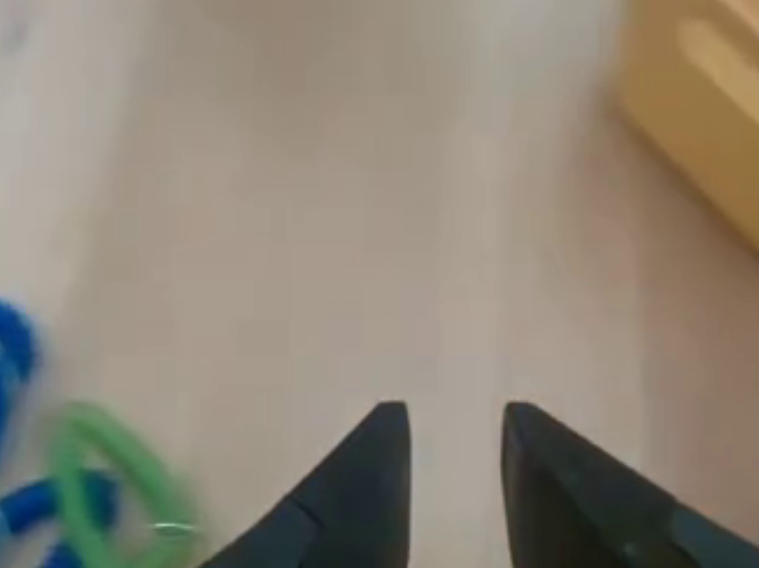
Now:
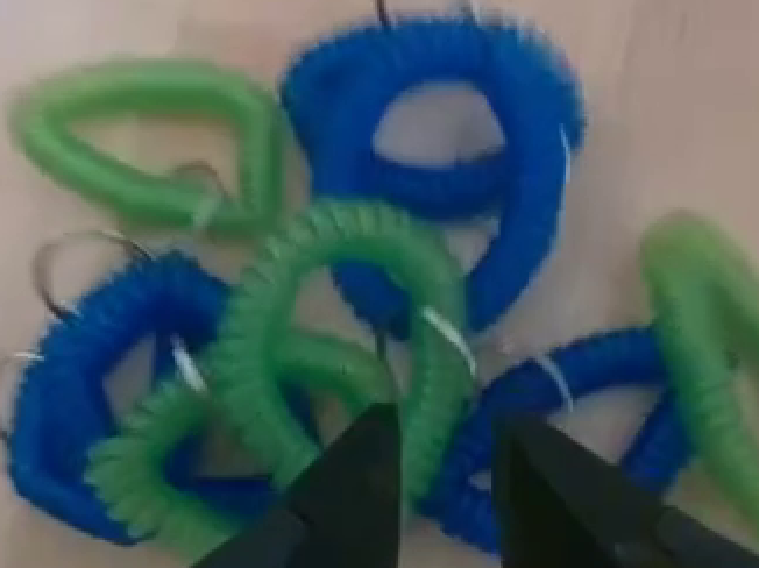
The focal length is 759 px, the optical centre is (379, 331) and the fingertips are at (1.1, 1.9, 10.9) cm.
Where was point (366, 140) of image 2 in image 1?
out of view
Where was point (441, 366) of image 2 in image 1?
out of view
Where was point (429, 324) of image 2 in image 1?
out of view
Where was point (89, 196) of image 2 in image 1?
out of view
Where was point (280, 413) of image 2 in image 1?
out of view
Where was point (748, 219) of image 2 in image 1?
[133, 403]
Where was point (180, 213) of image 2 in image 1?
out of view
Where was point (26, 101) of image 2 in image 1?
out of view
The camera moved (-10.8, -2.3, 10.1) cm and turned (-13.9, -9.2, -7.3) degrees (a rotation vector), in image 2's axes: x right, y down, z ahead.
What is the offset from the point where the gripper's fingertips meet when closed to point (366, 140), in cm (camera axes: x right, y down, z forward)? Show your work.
Same point in image 1: out of view, so can't triangulate
Estimated depth: about 13.9 cm
Right of the camera = (x - centre x) * depth / focal length = (366 - 379) * 13.9 / 759 = -0.2 cm
Down from the camera = (y - centre y) * depth / focal length = (140 - 331) * 13.9 / 759 = -3.5 cm
From the fingertips = (right, down, depth) - fingertips = (-0.2, -3.5, 13.9) - (1.1, 1.9, 10.9) = (-1.3, -5.4, 3.0) cm
Between the fingers? no
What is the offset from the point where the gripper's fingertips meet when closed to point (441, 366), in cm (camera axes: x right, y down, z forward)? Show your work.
Same point in image 1: out of view, so can't triangulate
Estimated depth: about 12.8 cm
Right of the camera = (x - centre x) * depth / focal length = (441 - 379) * 12.8 / 759 = 1.0 cm
Down from the camera = (y - centre y) * depth / focal length = (366 - 331) * 12.8 / 759 = 0.6 cm
From the fingertips = (right, down, depth) - fingertips = (1.0, 0.6, 12.8) - (1.1, 1.9, 10.9) = (-0.1, -1.3, 1.9) cm
Between the fingers? no
